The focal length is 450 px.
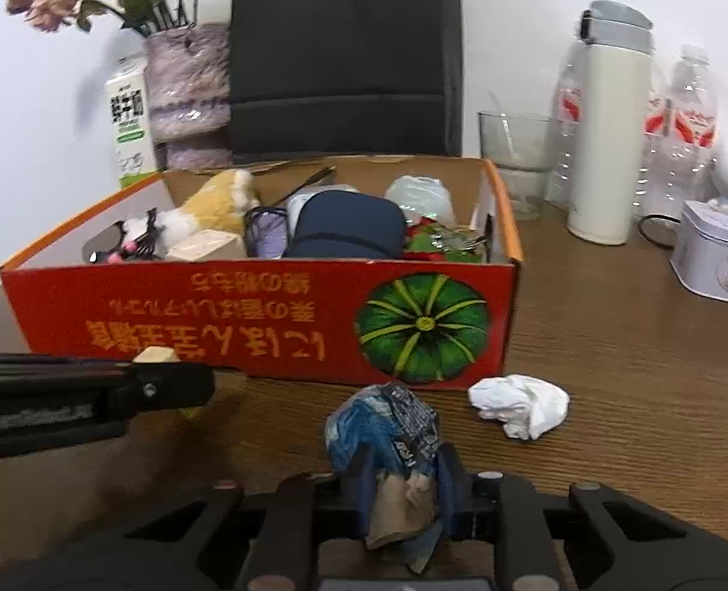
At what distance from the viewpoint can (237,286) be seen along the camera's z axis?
0.198 metres

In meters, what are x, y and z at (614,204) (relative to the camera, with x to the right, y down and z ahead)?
(0.223, -0.088, 0.358)

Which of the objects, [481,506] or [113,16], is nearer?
[481,506]

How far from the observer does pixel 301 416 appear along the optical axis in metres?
0.202

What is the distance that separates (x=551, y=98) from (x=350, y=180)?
27.2 centimetres

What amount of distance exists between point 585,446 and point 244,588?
16.8 cm

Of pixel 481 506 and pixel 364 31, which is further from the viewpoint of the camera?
pixel 364 31

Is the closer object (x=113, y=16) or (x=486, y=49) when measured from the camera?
(x=486, y=49)

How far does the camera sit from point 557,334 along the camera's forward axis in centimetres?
25.1

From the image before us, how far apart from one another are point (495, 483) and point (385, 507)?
0.035 metres

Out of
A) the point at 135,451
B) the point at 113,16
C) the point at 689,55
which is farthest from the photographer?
the point at 113,16

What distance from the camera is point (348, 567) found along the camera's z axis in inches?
5.19

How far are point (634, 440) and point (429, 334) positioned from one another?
0.355 ft

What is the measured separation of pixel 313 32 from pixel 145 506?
0.445 meters

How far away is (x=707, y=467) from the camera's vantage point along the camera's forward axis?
0.488ft

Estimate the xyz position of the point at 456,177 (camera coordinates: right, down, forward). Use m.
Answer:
(0.076, -0.100, 0.364)

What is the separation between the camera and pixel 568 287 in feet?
0.995

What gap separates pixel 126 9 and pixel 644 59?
584mm

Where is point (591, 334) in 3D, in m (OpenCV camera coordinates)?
(0.138, 0.022, 0.249)

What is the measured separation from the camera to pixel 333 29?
1.329 ft

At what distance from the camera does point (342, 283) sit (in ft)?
0.616

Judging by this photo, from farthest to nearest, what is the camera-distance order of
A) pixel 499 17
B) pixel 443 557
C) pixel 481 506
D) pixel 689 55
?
1. pixel 499 17
2. pixel 689 55
3. pixel 443 557
4. pixel 481 506

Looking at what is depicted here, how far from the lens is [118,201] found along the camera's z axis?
1.177 feet
